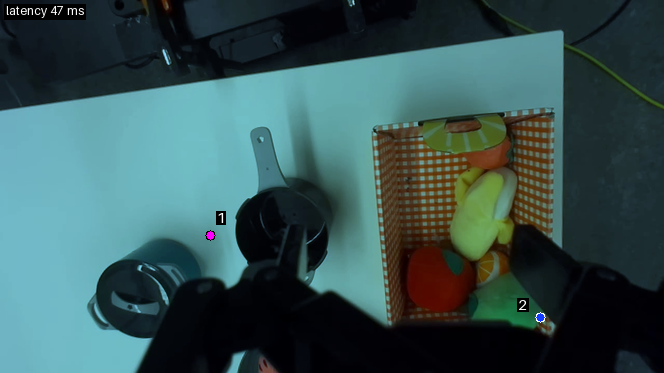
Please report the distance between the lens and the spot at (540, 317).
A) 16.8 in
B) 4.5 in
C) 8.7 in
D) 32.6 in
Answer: A
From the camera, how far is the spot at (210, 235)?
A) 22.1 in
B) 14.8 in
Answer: A
